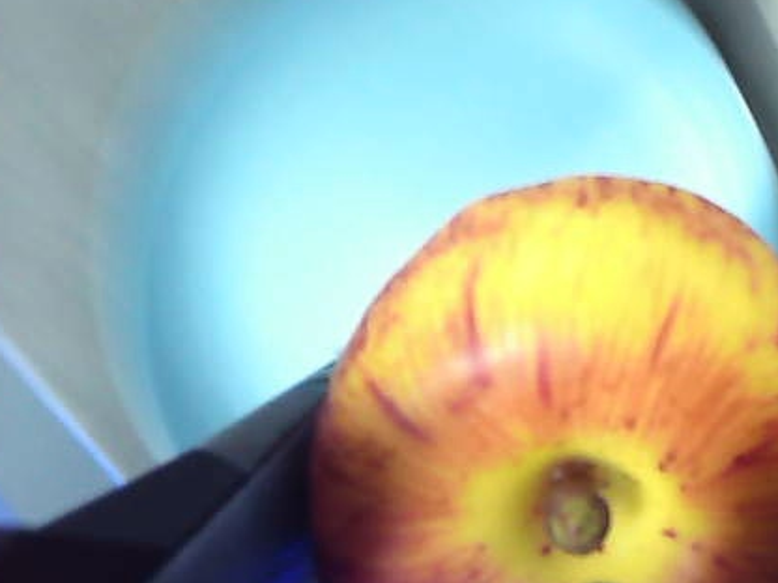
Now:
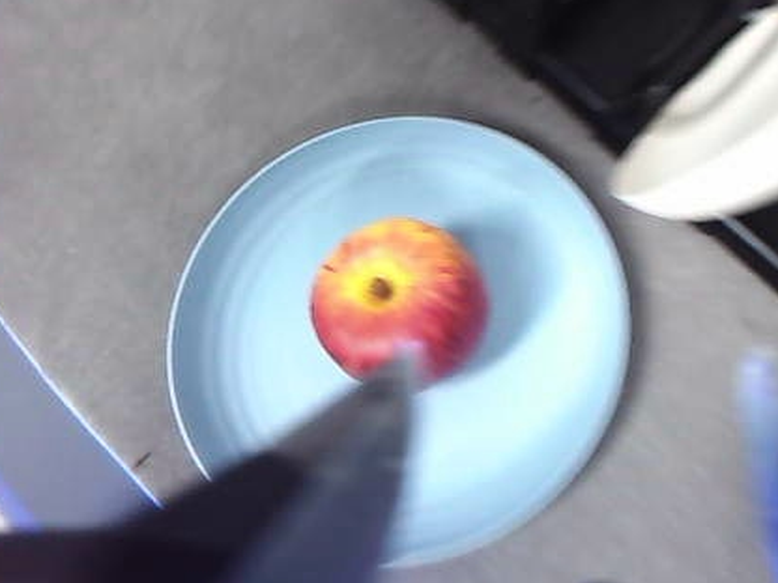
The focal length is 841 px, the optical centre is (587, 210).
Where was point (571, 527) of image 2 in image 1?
hidden
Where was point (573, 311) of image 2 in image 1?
hidden
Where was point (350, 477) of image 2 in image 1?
on the gripper
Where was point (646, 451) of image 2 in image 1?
out of view
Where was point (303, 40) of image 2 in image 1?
out of view
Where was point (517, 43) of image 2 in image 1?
out of view
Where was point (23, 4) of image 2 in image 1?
out of view
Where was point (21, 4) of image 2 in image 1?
out of view
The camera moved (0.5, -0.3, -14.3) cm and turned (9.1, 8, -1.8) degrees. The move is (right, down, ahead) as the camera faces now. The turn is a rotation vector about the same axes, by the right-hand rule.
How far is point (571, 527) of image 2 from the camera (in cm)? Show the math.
In image 1: hidden, so can't triangulate
Estimated depth ≈ 37.5 cm
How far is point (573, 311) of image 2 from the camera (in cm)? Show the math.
In image 1: hidden, so can't triangulate
Estimated depth ≈ 39.4 cm
